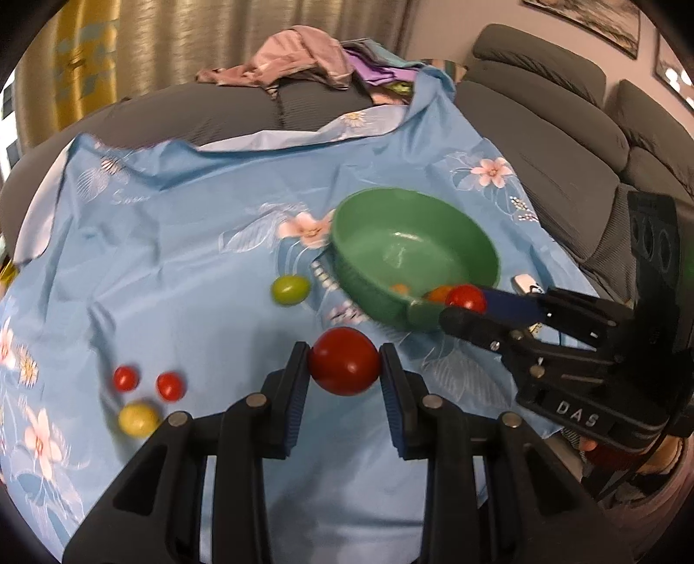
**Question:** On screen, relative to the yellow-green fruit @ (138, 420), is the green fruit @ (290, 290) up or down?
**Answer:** up

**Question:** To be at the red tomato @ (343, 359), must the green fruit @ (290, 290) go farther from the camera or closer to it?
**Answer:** closer

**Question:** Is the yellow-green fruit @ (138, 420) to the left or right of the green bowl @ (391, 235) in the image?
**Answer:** left

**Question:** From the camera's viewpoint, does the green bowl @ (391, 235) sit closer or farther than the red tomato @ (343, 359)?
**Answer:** farther

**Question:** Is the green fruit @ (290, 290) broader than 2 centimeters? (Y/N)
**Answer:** Y

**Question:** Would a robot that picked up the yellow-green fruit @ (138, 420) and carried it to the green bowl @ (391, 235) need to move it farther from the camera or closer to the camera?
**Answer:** farther

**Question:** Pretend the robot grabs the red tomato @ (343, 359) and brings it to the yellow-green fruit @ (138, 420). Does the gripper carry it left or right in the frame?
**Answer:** left

